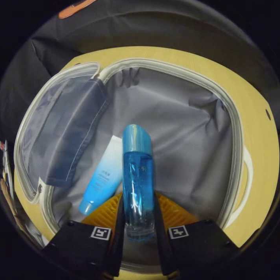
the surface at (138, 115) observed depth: 21.5 centimeters
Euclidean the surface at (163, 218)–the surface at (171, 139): 13.2 centimeters
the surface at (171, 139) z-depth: 19.3 centimeters
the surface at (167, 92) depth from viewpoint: 21.4 centimeters
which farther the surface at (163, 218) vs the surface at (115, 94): The surface at (115, 94)
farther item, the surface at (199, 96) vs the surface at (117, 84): The surface at (117, 84)
